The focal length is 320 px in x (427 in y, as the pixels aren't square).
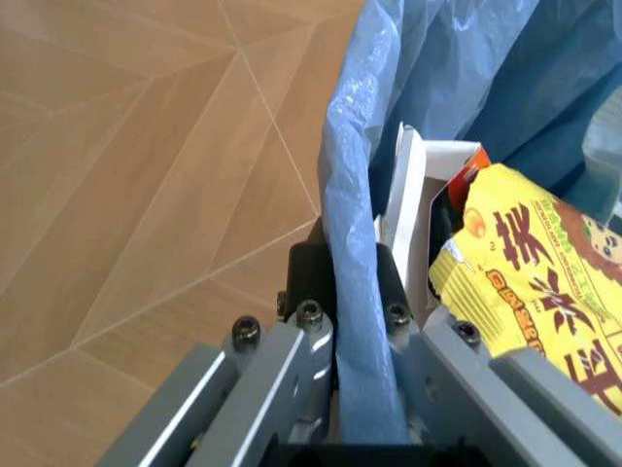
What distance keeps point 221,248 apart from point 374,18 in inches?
17.63

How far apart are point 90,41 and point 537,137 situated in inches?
35.15

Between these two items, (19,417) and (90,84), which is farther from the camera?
(90,84)

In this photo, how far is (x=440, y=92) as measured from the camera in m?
0.188

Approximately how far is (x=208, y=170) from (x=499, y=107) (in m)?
0.498

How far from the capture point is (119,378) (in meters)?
0.444

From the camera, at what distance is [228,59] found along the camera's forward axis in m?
0.724

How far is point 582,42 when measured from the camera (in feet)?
0.558

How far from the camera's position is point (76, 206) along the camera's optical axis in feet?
1.809

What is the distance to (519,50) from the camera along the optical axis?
189 mm

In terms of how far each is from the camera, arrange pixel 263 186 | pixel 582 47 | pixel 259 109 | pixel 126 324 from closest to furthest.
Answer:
pixel 582 47
pixel 126 324
pixel 263 186
pixel 259 109

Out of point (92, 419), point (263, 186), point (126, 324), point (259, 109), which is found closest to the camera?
point (92, 419)

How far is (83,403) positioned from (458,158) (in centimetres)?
51.1

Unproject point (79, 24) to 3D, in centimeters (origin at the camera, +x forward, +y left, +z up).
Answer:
(75.3, 55.3, 38.0)

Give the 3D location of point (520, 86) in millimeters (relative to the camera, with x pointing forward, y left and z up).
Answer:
(197, -133, 70)

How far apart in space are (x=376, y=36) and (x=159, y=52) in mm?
755

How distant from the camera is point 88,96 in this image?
659 millimetres

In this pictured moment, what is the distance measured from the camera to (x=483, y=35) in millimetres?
175

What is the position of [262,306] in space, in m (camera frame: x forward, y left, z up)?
(0.492, 0.072, -0.084)

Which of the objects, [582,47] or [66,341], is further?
[66,341]

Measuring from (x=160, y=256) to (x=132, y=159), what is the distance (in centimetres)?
18.0

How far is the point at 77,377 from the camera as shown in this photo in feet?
1.450

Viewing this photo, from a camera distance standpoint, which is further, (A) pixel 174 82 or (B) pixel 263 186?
(A) pixel 174 82
